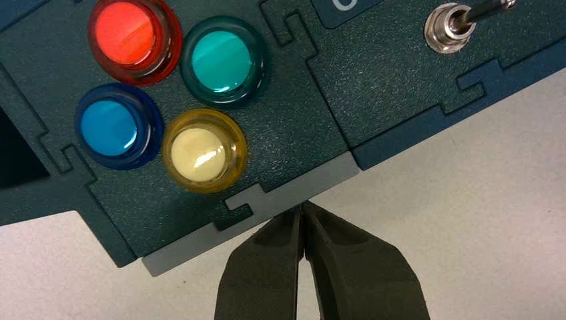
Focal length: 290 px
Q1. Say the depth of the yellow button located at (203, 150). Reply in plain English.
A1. The yellow button located at (203, 150) lies at roughly 107 millimeters from the camera.

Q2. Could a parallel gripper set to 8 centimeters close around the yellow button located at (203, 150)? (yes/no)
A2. Yes

